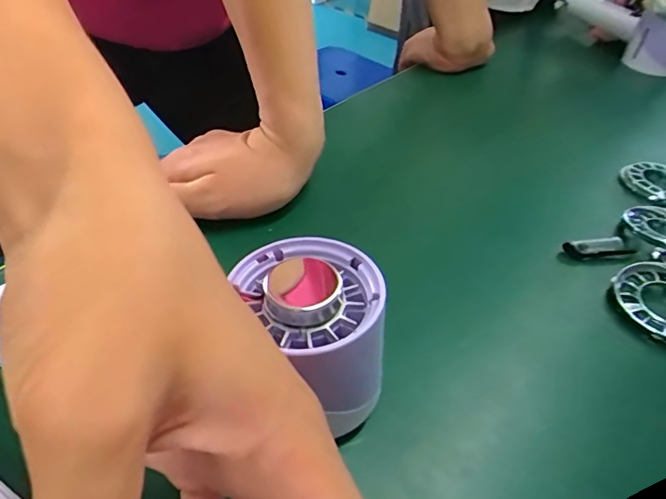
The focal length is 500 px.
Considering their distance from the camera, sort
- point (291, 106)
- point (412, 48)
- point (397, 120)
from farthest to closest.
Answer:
1. point (397, 120)
2. point (412, 48)
3. point (291, 106)

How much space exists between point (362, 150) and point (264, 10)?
2.845ft

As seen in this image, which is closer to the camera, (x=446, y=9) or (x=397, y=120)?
(x=446, y=9)

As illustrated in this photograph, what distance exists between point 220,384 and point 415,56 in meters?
0.564

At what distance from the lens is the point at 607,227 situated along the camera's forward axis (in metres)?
0.416

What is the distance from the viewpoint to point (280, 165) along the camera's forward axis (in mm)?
320

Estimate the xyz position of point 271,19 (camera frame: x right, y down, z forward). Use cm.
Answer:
(-3.7, -14.0, 30.3)

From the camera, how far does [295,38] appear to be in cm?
30.7

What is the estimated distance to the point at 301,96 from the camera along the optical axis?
31.4 centimetres

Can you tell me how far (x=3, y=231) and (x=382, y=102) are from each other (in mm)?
993

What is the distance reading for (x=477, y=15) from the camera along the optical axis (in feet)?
1.729

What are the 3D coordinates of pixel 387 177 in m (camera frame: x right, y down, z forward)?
(0.119, -0.160, 1.121)

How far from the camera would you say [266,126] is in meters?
0.323

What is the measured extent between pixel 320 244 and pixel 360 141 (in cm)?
97.1

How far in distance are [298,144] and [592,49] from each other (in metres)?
0.706

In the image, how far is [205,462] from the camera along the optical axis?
0.460 feet

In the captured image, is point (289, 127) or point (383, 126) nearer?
point (289, 127)

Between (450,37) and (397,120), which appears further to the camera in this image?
(397,120)

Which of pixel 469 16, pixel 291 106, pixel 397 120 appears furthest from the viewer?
pixel 397 120

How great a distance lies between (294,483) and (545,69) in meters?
0.777

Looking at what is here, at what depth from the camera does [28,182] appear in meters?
0.129

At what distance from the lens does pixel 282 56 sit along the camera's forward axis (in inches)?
12.03

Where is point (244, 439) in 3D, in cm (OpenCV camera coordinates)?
(-2.1, 4.5, 11.8)
